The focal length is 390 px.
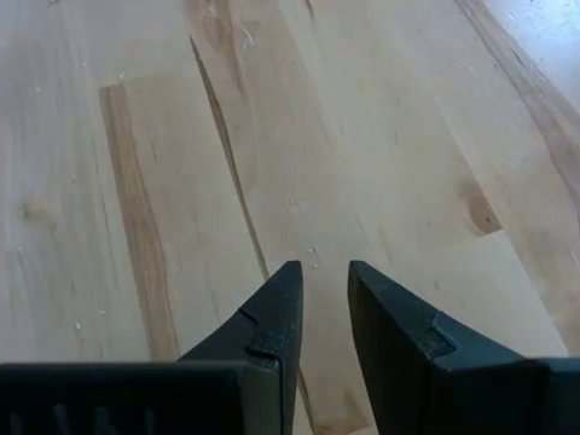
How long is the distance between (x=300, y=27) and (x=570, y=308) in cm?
15.4

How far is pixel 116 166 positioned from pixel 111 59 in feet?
0.175

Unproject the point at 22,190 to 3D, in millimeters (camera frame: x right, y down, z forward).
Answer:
(-104, -11, 153)

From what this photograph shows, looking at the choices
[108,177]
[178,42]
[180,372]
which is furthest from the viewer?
[178,42]

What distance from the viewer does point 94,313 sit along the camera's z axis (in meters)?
0.136

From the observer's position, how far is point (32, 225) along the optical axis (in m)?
0.148

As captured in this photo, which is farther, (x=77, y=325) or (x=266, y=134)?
(x=266, y=134)

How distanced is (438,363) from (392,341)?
0.017 meters

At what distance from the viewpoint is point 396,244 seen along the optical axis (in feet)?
0.461

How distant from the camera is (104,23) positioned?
0.180 meters

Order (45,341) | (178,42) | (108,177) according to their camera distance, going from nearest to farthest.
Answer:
(45,341)
(108,177)
(178,42)

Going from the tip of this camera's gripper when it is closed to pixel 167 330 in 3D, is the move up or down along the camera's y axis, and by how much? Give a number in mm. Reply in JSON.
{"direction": "down", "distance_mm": 20}

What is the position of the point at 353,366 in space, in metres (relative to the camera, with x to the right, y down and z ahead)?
(0.021, 0.048, 0.127)

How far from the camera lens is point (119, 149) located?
15.7 centimetres

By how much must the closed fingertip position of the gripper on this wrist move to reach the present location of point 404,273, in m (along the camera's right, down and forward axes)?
(0.028, 0.001, 0.028)

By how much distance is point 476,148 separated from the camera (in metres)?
0.152

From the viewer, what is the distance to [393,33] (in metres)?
0.173

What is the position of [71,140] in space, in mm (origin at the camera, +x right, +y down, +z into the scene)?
(-88, -31, 159)

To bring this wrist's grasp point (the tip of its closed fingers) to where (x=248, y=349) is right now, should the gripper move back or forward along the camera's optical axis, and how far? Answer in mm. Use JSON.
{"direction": "back", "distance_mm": 48}

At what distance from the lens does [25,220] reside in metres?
0.148

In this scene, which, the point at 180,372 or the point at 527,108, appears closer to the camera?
the point at 180,372

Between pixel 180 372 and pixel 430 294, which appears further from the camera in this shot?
pixel 430 294

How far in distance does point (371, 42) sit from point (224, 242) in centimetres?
10.8

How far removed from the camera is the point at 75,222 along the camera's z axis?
0.484 ft

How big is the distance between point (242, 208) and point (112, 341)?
63 millimetres

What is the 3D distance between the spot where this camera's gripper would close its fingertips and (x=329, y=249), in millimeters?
33

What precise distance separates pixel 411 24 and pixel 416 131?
0.055m
